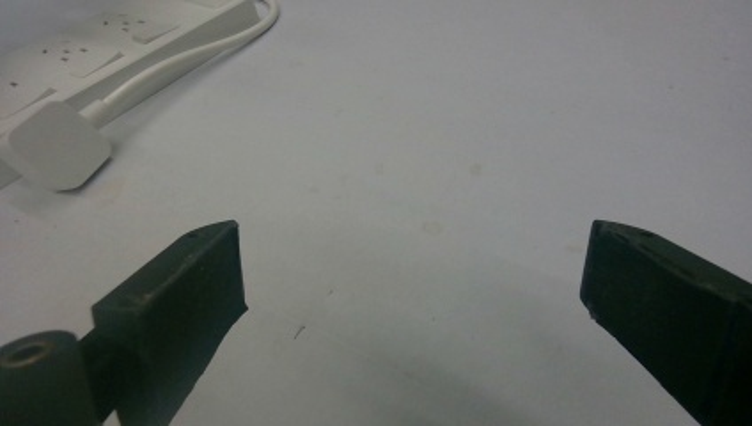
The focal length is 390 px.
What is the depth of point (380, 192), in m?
0.185
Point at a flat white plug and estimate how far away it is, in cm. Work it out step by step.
Pixel: (55, 141)
Opposite edges: (25, 178), (84, 119)
Span in the image = √((84 - 25)² + (178 - 119)²) = 83 px
Physical span ≈ 3.9 cm
Depth = focal length · physical span / span in the image = 390 · 3.9 / 83 = 18.3 cm
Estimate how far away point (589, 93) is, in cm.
22.5
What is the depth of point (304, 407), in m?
0.124
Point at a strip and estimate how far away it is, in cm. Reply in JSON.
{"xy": [80, 48], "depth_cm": 25.8}
